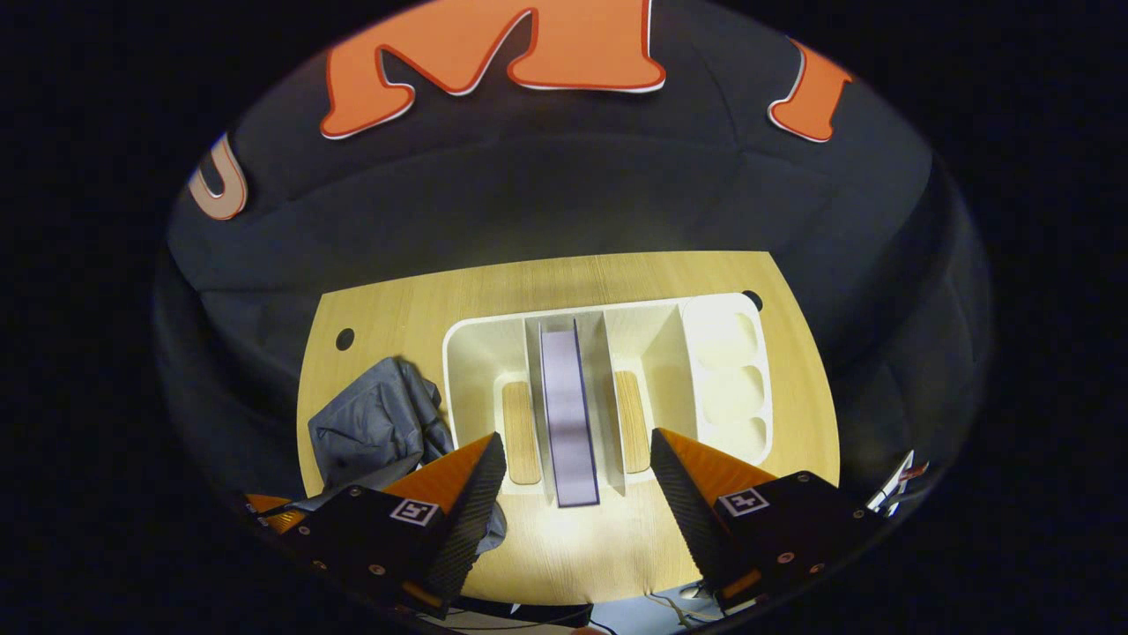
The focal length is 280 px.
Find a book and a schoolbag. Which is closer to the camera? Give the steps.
Book: at (567, 414), depth ≈ 19.2 cm
Schoolbag: at (374, 424), depth ≈ 33.9 cm
Comparison: 19.2 < 33.9
Closer to the camera: book
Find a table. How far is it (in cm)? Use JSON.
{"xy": [564, 281], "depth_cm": 52.5}
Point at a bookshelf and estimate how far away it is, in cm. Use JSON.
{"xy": [476, 340], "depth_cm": 31.3}
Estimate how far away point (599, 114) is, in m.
0.224
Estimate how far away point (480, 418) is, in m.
0.349
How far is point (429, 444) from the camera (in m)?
0.352
